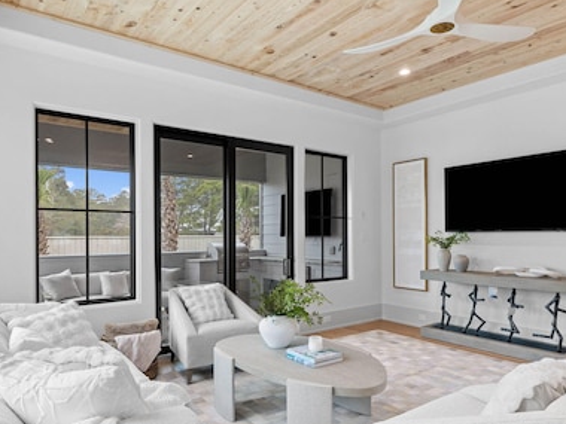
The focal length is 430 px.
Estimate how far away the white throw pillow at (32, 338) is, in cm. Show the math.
Edge pixels: (8, 341), (48, 338)
True span ≈ 18.7 cm
Span in the image = √((48 − 8)² + (341 − 338)²) = 40 px
Depth = focal length × true span ÷ span in the image = 430 × 18.7 ÷ 40 = 201.0 cm
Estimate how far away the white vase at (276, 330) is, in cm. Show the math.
Edge pixels: (258, 328), (299, 328)
True span ≈ 28.6 cm
Span in the image = 299 − 258 = 41 px
Depth = focal length × true span ÷ span in the image = 430 × 28.6 ÷ 41 = 300.0 cm
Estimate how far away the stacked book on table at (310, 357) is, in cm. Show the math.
Edge pixels: (285, 353), (342, 359)
True span ≈ 36.2 cm
Span in the image = √((342 − 285)² + (359 − 353)²) = 57 px
Depth = focal length × true span ÷ span in the image = 430 × 36.2 ÷ 57 = 273.1 cm
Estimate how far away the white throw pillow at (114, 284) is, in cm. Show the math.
Edge pixels: (100, 284), (129, 284)
True span ≈ 27.3 cm
Span in the image = 129 − 100 = 29 px
Depth = focal length × true span ÷ span in the image = 430 × 27.3 ÷ 29 = 404.8 cm
